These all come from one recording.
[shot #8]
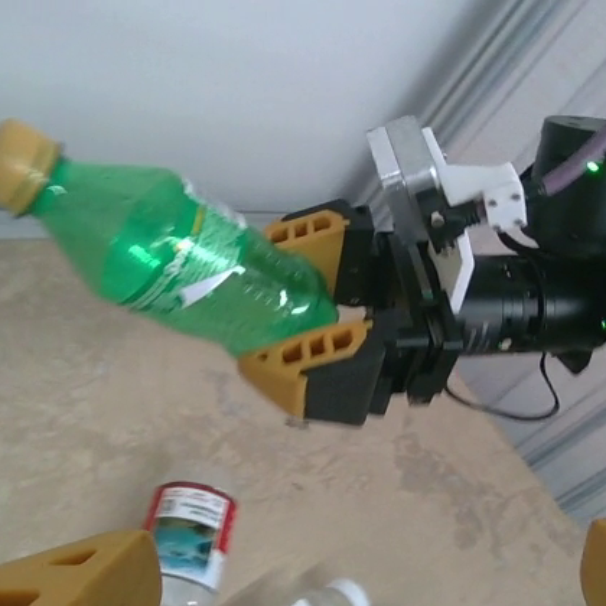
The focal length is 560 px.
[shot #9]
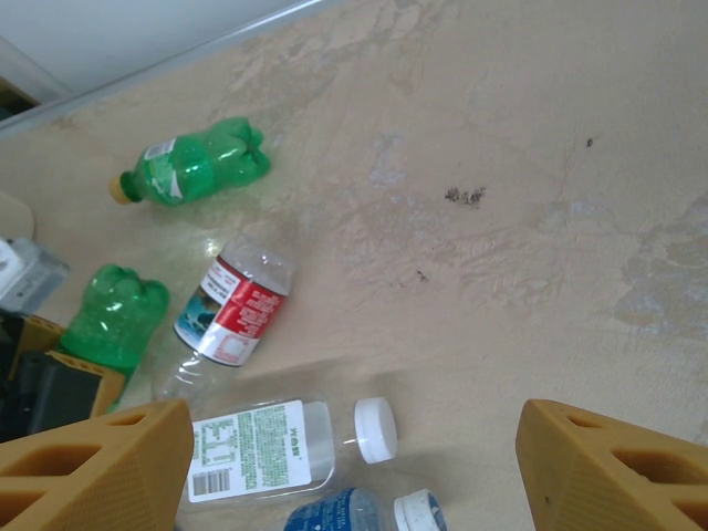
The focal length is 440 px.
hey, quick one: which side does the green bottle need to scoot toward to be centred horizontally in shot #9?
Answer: right
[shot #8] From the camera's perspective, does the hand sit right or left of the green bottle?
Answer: right
